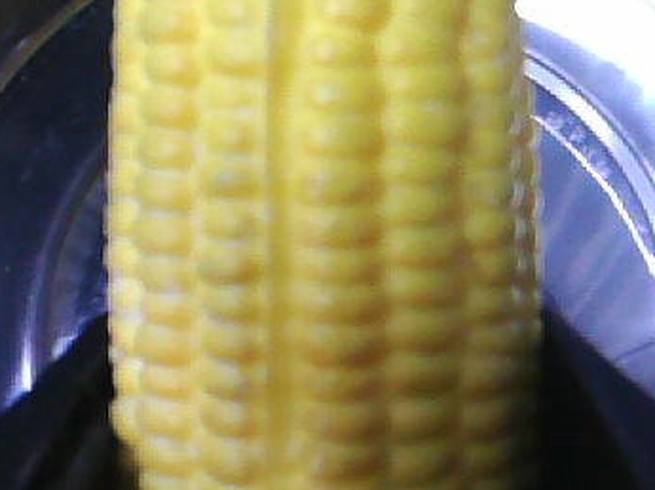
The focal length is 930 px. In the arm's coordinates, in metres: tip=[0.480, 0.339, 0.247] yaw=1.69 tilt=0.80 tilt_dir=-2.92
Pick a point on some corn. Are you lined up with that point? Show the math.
Corn: pixel (319, 162)
Going straight down, the gripper lands at: (327, 378)
Error right in the image ≈ 0.004 m
Error up in the image ≈ 0.012 m
Image right, in the arm's axes = (cos(yaw), sin(yaw)) = (cos(1.69), sin(1.69)) = (-0.119, 0.993)
Image up, in the arm's axes = (-sin(yaw), cos(yaw)) = (-0.993, -0.119)
Move = error right × image right + error up × image up = 0.004 × (-0.119, 0.993) + 0.012 × (-0.993, -0.119) = (-0.012, 0.003) m
New position = tip + move = (0.480, 0.339) + (-0.012, 0.003) = (0.468, 0.342) m
Length of the move = √((-0.012)² + 0.003²) = 0.012 m
Lined up (within 0.02 m)? 0.012 < 0.02, so yes
